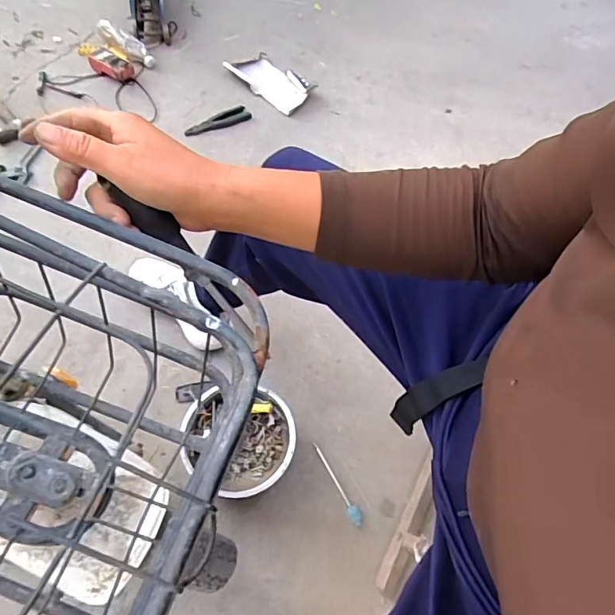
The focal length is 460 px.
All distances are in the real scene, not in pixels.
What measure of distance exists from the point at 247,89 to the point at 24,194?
105.9 cm

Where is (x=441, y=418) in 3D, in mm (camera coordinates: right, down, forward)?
(125, 102, 437)

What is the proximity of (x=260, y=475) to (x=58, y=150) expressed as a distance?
0.63m

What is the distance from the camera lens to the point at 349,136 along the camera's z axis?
123.1 centimetres

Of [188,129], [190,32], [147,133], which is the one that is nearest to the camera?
[147,133]

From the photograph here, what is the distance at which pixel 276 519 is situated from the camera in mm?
755

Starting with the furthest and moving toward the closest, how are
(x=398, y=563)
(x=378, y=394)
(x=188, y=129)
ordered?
1. (x=188, y=129)
2. (x=378, y=394)
3. (x=398, y=563)

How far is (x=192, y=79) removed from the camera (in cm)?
119.8

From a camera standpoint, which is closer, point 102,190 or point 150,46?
point 102,190

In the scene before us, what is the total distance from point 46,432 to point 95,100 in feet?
3.49

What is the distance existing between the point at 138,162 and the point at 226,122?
94.3 cm

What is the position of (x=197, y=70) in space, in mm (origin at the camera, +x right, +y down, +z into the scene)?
(-302, -651, 1231)

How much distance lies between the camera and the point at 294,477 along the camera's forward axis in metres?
0.78

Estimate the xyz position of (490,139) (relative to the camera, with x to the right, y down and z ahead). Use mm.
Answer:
(523, -483, 1317)

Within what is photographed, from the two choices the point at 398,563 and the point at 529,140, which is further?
the point at 529,140

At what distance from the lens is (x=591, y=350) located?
209mm

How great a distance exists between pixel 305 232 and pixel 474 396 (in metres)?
0.21

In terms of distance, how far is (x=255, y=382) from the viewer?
0.24 meters

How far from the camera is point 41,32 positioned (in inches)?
47.82

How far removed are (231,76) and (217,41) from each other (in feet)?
0.64

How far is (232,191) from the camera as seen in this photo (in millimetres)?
315

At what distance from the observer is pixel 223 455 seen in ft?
0.74

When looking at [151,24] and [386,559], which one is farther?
[151,24]
